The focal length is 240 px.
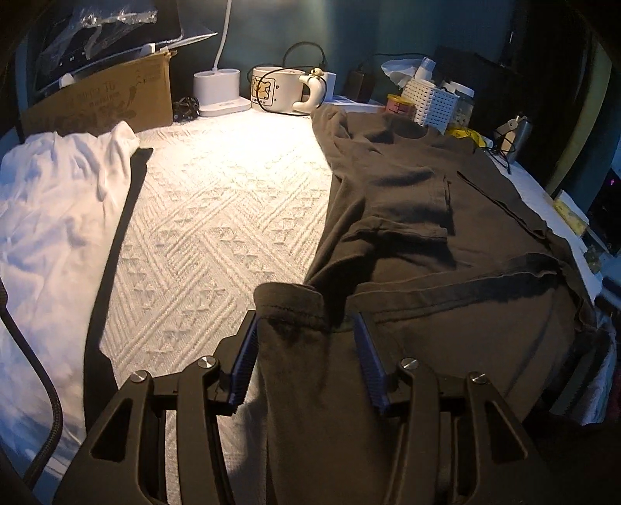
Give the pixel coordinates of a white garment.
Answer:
[51, 218]

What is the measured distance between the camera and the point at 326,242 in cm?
15.5

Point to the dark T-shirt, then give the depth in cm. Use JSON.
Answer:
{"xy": [435, 218], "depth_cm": 20.6}

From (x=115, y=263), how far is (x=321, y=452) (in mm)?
182

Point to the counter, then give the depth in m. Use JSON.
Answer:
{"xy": [217, 218], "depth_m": 0.180}

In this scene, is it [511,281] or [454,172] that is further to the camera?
[454,172]

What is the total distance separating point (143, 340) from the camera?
11.0 cm

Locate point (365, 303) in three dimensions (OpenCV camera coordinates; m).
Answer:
(0.034, 0.028, 0.138)

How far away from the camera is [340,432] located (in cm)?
9.5

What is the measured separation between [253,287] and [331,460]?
0.369 feet

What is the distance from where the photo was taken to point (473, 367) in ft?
0.407

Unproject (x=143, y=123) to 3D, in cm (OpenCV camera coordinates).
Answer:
(-24.9, -20.0, 25.3)

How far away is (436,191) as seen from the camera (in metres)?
0.235

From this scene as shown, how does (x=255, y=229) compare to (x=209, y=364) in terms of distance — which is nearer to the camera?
(x=209, y=364)

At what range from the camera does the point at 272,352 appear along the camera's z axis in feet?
0.365

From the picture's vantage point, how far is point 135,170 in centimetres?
19.7

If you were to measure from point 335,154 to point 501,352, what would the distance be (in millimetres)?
253

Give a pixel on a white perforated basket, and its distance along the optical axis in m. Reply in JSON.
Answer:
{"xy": [435, 103], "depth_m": 0.363}

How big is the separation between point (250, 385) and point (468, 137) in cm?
57.2

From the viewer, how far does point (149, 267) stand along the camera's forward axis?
14.1 cm

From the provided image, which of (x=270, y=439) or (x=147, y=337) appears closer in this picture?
(x=270, y=439)

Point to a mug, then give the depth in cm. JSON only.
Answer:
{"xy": [278, 89], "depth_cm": 33.1}
